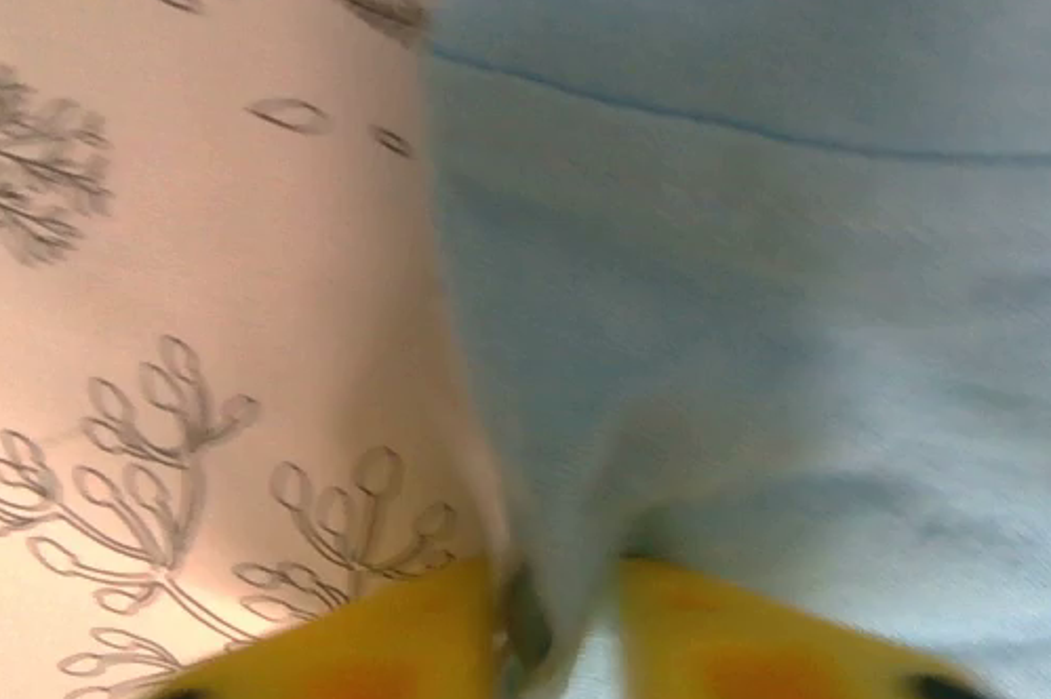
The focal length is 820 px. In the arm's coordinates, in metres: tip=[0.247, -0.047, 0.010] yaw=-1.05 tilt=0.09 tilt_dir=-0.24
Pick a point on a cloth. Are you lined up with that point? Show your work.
Cloth: at (818, 83)
Spot straight below the gripper: (557, 594)
Gap right in the picture ≈ 0.023 m
Gap up in the picture ≈ 0.057 m
Picture right, in the arm's axes = (cos(yaw), sin(yaw)) = (cos(-1.05), sin(-1.05)) = (0.498, -0.867)
Picture up, in the arm's axes = (-sin(yaw), cos(yaw)) = (0.867, 0.498)
Move = gap right × picture right + gap up × picture up = 0.023 × (0.498, -0.867) + 0.057 × (0.867, 0.498) = (0.061, 0.008) m
New position = tip + move = (0.247, -0.047) + (0.061, 0.008) = (0.308, -0.039) m
Length of the move = √(0.061² + 0.008²) = 0.062 m
Lined up (within 0.02 m)? 0.062 ≥ 0.02, so no
